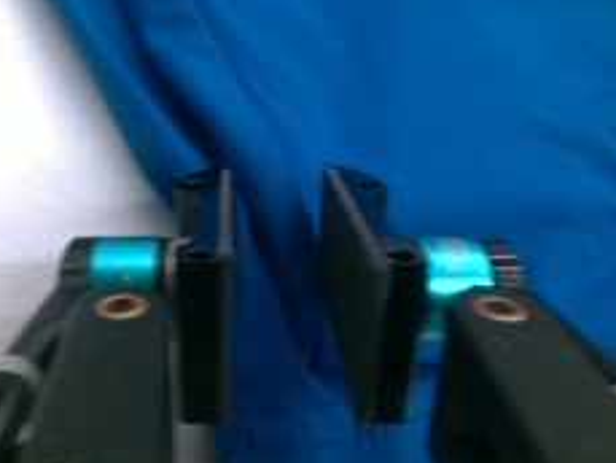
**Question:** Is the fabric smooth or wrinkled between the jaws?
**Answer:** The fabric is wrinkled, with folds running between the jaws.

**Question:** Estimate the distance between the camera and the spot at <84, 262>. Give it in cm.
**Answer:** Approximately 7.7 cm.

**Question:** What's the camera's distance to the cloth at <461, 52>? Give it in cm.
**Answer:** Approximately 17.4 cm.

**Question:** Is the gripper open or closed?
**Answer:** It's open.

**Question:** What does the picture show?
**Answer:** A robot gripper with two black jaws is positioned over blue fabric lying on a pale surface.

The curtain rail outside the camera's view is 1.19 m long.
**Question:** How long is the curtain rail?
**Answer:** The curtain rail is 1.19 m long.

